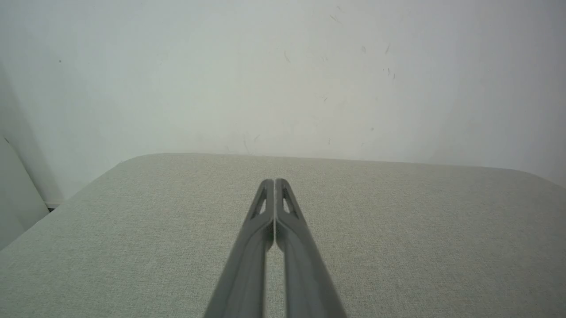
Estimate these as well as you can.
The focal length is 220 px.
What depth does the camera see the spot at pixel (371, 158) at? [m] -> roughly 0.709 meters
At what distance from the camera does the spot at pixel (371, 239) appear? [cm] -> roughly 28.5 centimeters
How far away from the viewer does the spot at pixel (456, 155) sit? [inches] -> roughly 27.4 inches
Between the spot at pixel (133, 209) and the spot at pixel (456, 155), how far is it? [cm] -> roughly 87.7 centimeters
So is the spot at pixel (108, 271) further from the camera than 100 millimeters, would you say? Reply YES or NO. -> YES
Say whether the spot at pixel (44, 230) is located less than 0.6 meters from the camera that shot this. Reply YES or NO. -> YES
